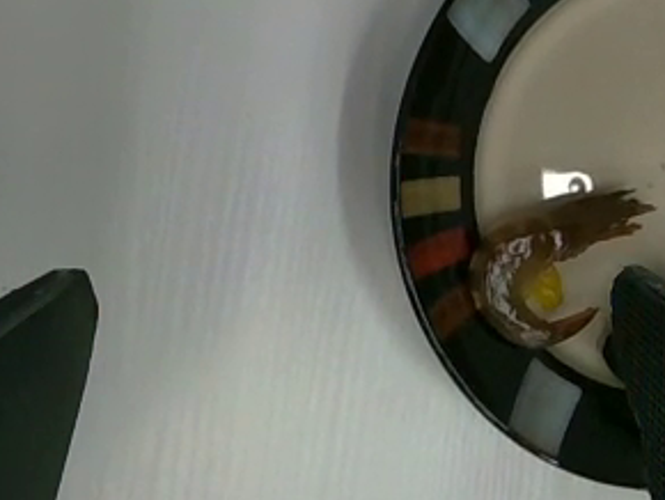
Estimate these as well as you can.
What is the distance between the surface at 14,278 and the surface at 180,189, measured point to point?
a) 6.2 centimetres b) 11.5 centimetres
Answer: a
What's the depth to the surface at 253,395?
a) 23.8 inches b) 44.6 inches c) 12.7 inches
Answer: c
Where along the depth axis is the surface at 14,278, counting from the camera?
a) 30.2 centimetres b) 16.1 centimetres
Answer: a
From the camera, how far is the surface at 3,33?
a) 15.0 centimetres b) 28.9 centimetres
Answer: b
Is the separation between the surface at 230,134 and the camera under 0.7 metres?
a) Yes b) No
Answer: a
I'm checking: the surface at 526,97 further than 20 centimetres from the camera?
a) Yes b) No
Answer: a
